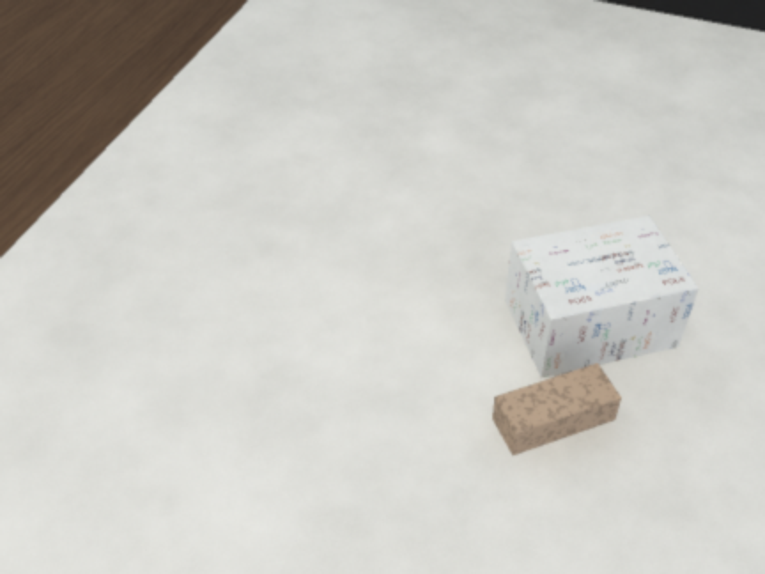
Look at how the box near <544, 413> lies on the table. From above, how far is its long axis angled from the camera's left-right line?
approximately 20°
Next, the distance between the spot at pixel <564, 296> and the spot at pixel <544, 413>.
approximately 6.3 centimeters
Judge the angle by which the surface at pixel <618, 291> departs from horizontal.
approximately 0°
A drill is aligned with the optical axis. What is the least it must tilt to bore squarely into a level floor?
approximately 45°
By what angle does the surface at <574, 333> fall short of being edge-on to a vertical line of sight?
approximately 0°
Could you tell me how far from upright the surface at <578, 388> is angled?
approximately 90°
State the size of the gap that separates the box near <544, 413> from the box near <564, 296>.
approximately 1.2 centimeters
